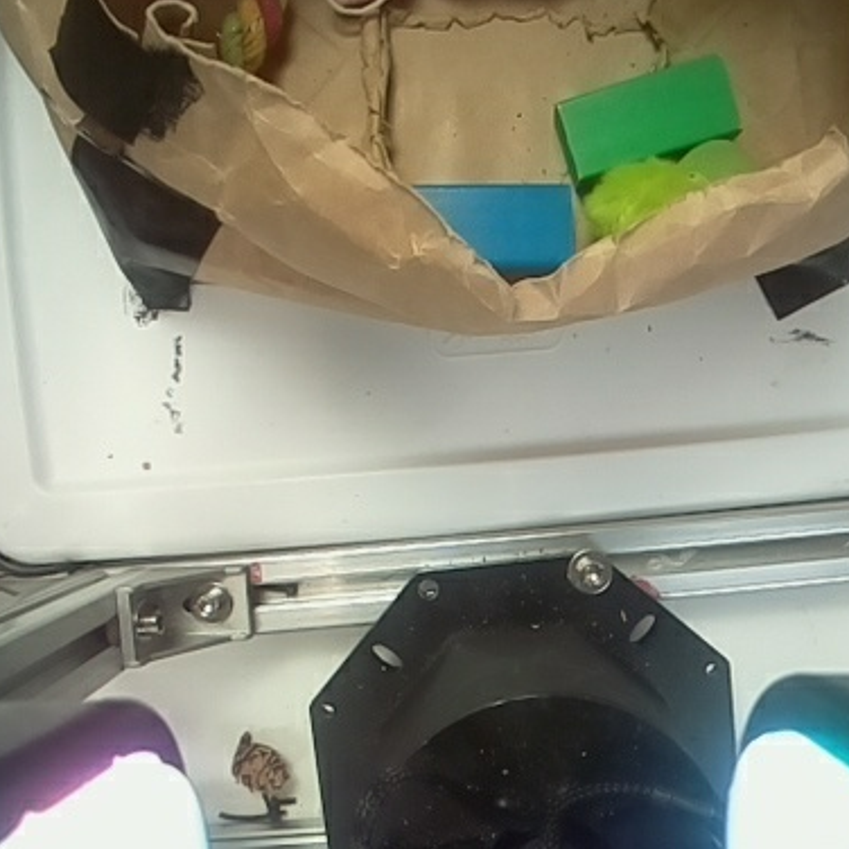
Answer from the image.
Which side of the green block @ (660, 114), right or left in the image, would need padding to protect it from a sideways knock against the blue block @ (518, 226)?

Left.

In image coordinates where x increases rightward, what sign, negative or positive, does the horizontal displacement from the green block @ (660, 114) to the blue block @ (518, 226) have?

Negative.

